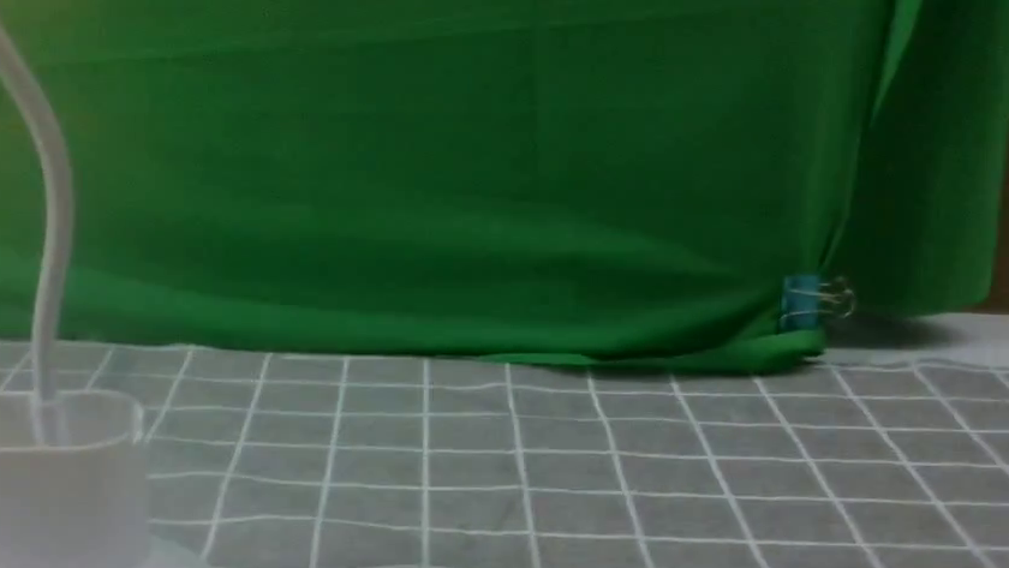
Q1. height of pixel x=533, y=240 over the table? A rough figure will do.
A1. 7 centimetres

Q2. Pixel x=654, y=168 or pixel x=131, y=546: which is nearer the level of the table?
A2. pixel x=131, y=546

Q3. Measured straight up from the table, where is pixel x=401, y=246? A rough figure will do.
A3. 6 centimetres

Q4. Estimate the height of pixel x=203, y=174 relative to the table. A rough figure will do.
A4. 10 centimetres

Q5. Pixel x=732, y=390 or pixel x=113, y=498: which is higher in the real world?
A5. pixel x=113, y=498

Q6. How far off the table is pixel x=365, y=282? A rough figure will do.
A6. 4 centimetres

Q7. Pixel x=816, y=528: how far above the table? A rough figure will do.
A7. 0 centimetres

